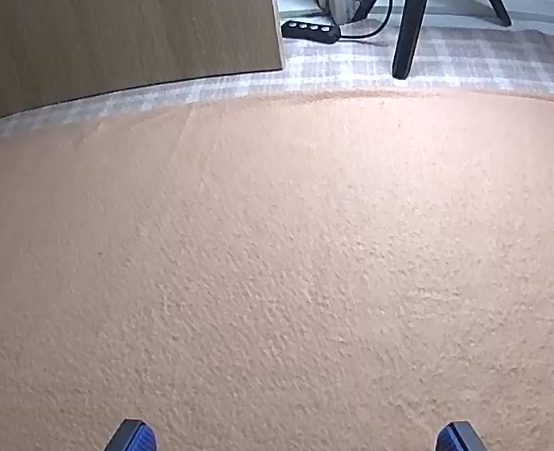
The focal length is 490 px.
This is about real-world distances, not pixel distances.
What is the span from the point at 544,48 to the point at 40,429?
57.6 cm

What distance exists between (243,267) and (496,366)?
162 millimetres

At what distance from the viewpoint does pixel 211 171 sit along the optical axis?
1.228 ft

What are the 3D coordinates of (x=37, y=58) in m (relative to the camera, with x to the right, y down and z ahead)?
(-0.275, -0.202, 0.492)

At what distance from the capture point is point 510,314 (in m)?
0.25

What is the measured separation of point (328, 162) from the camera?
35.8 centimetres

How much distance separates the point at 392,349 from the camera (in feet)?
0.81

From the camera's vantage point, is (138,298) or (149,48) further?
(149,48)

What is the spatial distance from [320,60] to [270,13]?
73 millimetres

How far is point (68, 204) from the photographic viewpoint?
384 millimetres

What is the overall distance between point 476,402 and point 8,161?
0.49m

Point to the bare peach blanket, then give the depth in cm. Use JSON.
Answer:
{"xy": [291, 266], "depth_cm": 29.7}

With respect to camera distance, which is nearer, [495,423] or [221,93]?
[495,423]

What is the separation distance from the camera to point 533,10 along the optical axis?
1.625 feet

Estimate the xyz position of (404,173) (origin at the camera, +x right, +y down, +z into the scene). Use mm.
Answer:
(90, -38, 336)

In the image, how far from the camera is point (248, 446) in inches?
8.77

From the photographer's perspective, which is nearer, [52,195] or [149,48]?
[52,195]

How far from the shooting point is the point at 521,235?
11.16 inches
